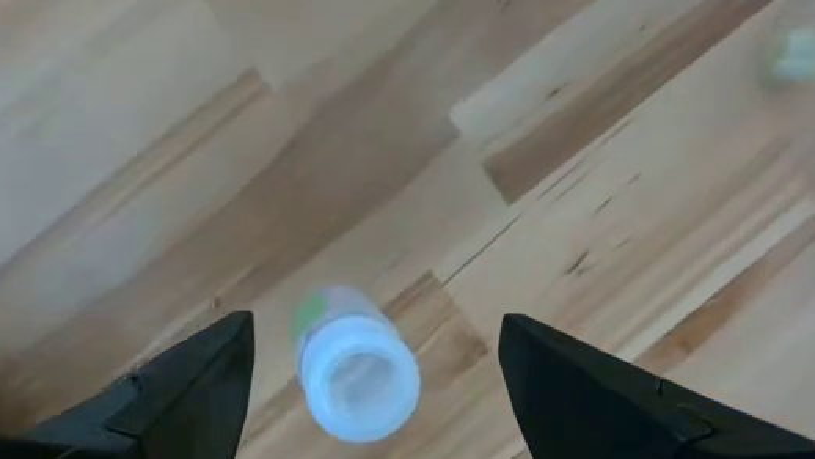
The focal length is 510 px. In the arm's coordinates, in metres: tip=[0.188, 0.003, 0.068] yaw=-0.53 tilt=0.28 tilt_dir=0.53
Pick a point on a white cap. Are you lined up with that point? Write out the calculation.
White cap: at (360, 376)
Going straight down, the gripper lands at: (337, 275)
Offset right in the image ≈ 0.000 m
Offset up in the image ≈ -0.021 m
Image right, in the arm's axes = (cos(yaw), sin(yaw)) = (cos(-0.53), sin(-0.53)) = (0.863, -0.506)
Image up, in the arm's axes = (-sin(yaw), cos(yaw)) = (0.506, 0.863)
Move = offset right · image right + offset up · image up = 0.000 · (0.863, -0.506) + (-0.021) · (0.506, 0.863) = (-0.011, -0.018) m
New position = tip + move = (0.188, 0.003) + (-0.011, -0.018) = (0.177, -0.015) m
Distance to move = √((-0.011)² + (-0.018)²) = 0.021 m
Lined up (within 0.02 m)? 0.021 ≥ 0.02, so no
